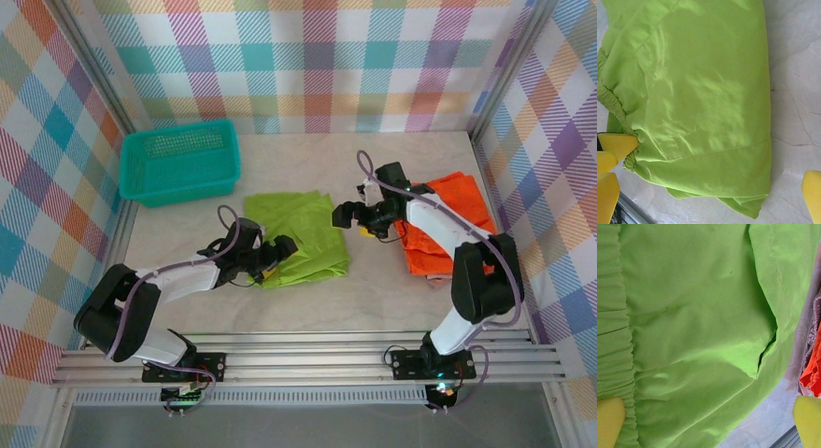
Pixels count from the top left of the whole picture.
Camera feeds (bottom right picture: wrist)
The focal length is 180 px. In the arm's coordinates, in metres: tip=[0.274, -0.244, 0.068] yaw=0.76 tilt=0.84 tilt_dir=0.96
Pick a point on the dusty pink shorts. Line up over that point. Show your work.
Dusty pink shorts: at (817, 310)
Going straight down, the gripper lands at: (676, 387)
Offset right in the picture ≈ 0.340 m
Offset up in the picture ≈ 0.002 m
Picture right, in the arm's axes = (cos(yaw), sin(yaw)) = (cos(0.76), sin(0.76)) = (0.725, 0.689)
Picture up, in the arm's axes = (-sin(yaw), cos(yaw)) = (-0.689, 0.725)
Move = offset right × picture right + offset up × picture up = 0.340 × (0.725, 0.689) + 0.002 × (-0.689, 0.725) = (0.245, 0.236) m
New position = tip + move = (0.274, -0.244) + (0.245, 0.236) = (0.519, -0.008) m
Length of the move = √(0.245² + 0.236²) = 0.340 m
Lined up before the move (within 0.02 m)? 0.340 ≥ 0.02, so no
